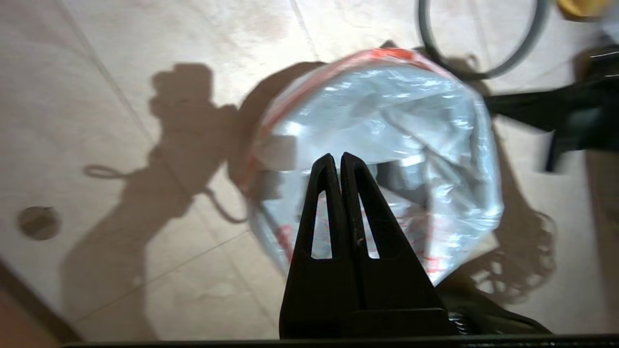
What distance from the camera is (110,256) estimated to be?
0.55 meters

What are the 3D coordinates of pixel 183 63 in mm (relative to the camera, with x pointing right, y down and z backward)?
(-197, -180, -495)

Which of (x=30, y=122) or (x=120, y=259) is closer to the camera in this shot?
(x=30, y=122)

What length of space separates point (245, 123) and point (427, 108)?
0.32 m

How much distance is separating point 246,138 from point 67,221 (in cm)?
32.8

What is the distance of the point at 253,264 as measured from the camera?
0.61 m

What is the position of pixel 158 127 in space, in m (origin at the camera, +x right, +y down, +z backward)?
(-0.244, -0.081, -0.513)

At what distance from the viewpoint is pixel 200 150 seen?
534 mm

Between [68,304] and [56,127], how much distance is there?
12.50 inches

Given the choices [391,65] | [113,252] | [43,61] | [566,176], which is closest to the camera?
[391,65]

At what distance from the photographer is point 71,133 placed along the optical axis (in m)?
0.49

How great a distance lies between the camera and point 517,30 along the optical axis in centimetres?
56.3

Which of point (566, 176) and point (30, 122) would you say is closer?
point (30, 122)

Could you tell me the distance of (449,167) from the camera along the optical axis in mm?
332

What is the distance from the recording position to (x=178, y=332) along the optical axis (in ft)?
2.03

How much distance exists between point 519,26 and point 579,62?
15.8 cm

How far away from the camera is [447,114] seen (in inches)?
12.12

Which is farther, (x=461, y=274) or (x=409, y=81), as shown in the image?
(x=461, y=274)

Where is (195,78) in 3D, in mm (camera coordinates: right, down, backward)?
(-181, -159, -504)

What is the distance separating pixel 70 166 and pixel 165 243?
19.5cm

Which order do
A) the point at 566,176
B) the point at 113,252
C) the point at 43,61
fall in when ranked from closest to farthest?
1. the point at 43,61
2. the point at 113,252
3. the point at 566,176

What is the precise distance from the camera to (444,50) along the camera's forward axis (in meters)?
0.56

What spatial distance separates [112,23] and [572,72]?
81.7 cm
